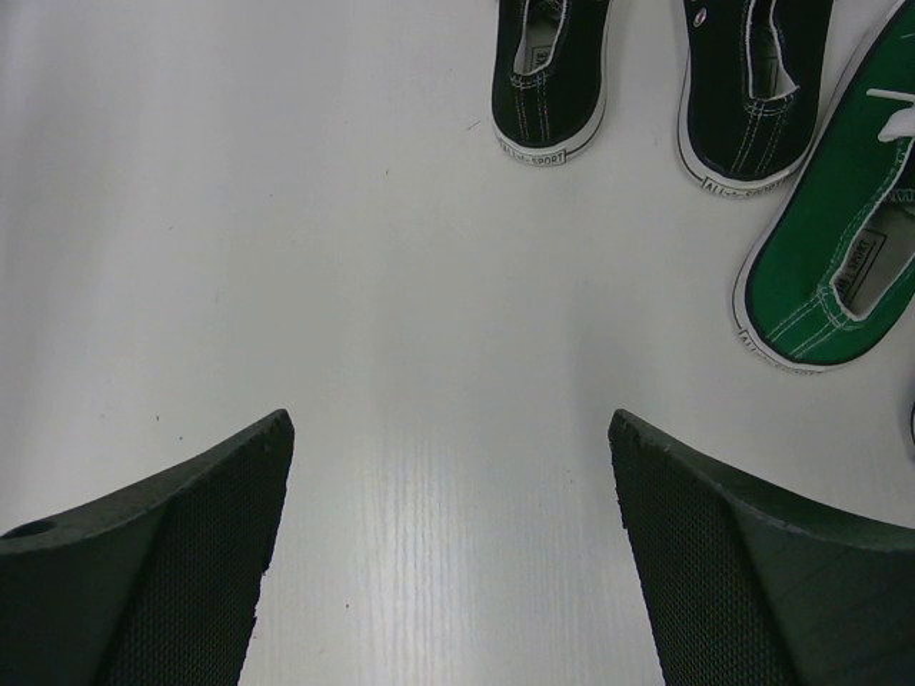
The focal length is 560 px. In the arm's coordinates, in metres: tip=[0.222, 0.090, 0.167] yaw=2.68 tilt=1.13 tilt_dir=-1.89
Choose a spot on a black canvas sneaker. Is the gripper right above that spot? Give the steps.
Black canvas sneaker: pixel (548, 82)
Spot straight below the gripper: (534, 452)
Error right in the image: about 0.024 m
Error up in the image: about 0.169 m
Image right, in the arm's axes = (cos(yaw), sin(yaw)) = (cos(2.68), sin(2.68)) = (-0.895, 0.445)
Image up, in the arm's axes = (-sin(yaw), cos(yaw)) = (-0.445, -0.895)
Move = error right * image right + error up * image up = 0.024 * (-0.895, 0.445) + 0.169 * (-0.445, -0.895) = (-0.097, -0.141) m
Target = tip + move = (0.222, 0.090) + (-0.097, -0.141) = (0.125, -0.051) m
Length of the move = sqrt((-0.097)^2 + (-0.141)^2) = 0.171 m
Lined up (within 0.02 m)? 0.171 >= 0.02, so no
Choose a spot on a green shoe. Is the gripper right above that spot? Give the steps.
Green shoe: pixel (824, 286)
Spot straight below the gripper: (534, 452)
Error right in the image: about 0.123 m
Error up in the image: about 0.054 m
Image right, in the arm's axes = (cos(yaw), sin(yaw)) = (cos(2.68), sin(2.68)) = (-0.895, 0.445)
Image up, in the arm's axes = (-sin(yaw), cos(yaw)) = (-0.445, -0.895)
Move = error right * image right + error up * image up = 0.123 * (-0.895, 0.445) + 0.054 * (-0.445, -0.895) = (-0.134, 0.006) m
Target = tip + move = (0.222, 0.090) + (-0.134, 0.006) = (0.088, 0.096) m
Length of the move = sqrt((-0.134)^2 + 0.006^2) = 0.134 m
Lined up (within 0.02 m)? 0.134 >= 0.02, so no
